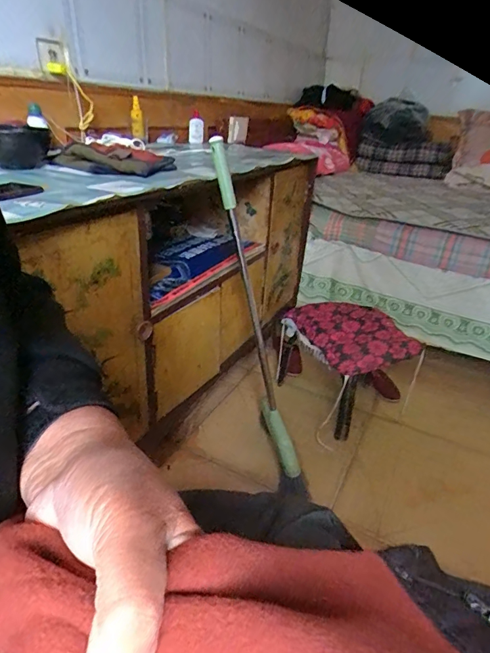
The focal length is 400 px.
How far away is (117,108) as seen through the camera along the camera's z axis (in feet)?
4.154

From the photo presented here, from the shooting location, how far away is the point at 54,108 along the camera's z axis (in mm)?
1109

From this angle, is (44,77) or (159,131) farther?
(159,131)

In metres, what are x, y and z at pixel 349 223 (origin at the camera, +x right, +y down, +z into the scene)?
(0.408, -0.400, 1.566)

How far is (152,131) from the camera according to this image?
1.473m

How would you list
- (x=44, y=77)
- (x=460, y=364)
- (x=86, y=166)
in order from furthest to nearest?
1. (x=460, y=364)
2. (x=44, y=77)
3. (x=86, y=166)

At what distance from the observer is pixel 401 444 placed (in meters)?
1.365

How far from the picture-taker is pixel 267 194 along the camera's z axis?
1373mm

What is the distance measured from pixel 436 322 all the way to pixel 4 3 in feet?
5.279

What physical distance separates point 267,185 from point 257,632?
1327 mm

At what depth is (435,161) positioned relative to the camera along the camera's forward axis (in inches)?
76.35

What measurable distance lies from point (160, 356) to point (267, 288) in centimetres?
58.2

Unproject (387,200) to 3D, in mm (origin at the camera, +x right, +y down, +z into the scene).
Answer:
(611, -543, 1729)

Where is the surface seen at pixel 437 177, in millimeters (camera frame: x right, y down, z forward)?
(919, -712, 1918)

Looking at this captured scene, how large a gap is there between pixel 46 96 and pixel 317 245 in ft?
3.520

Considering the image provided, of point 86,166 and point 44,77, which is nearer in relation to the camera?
point 86,166

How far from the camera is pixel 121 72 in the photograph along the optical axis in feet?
4.205

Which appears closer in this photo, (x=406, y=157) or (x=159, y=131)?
(x=159, y=131)

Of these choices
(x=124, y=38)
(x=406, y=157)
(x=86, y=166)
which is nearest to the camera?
(x=86, y=166)

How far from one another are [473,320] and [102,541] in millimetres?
1553

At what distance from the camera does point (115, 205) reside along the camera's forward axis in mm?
709

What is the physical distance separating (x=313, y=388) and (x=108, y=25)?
1.385 metres

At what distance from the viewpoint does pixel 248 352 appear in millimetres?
1715
